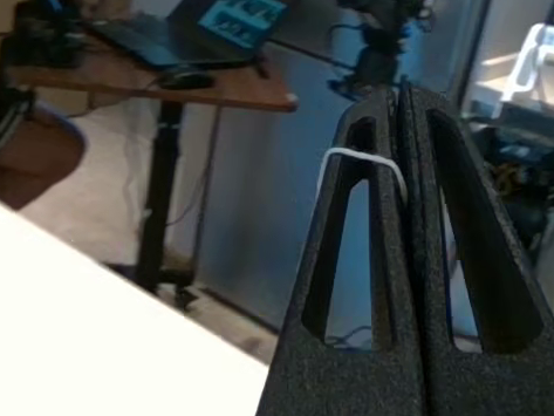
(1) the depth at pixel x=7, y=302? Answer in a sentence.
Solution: From the viewpoint of this photo, pixel x=7, y=302 is 62.2 cm away.
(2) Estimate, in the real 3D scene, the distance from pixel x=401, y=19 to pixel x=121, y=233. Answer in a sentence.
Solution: Pixel x=401, y=19 and pixel x=121, y=233 are 126.0 cm apart.
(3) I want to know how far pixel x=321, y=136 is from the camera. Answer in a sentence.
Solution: Pixel x=321, y=136 is at a depth of 171.1 cm.
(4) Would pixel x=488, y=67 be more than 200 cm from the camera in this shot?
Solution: nope
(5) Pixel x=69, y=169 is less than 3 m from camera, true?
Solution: yep
